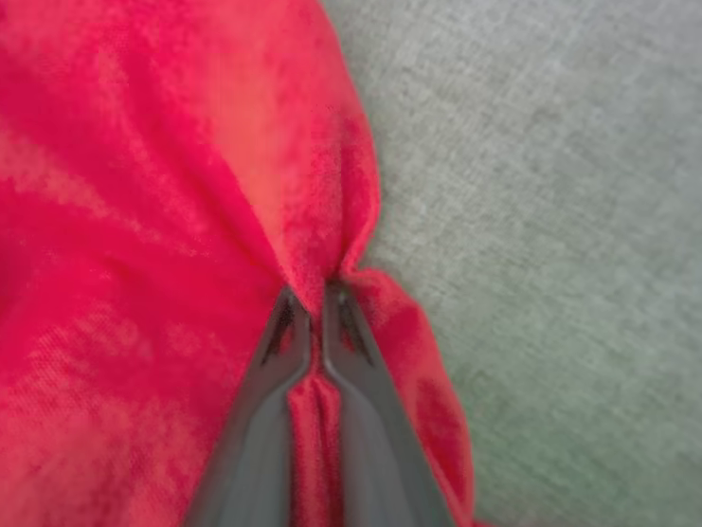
* **the point at (540, 28) camera depth:** 3.7 inches
* **Euclidean distance the point at (676, 118) to the point at (549, 438):** 2.6 inches
* **distance between the point at (284, 215) and the point at (540, 28):** 2.5 inches
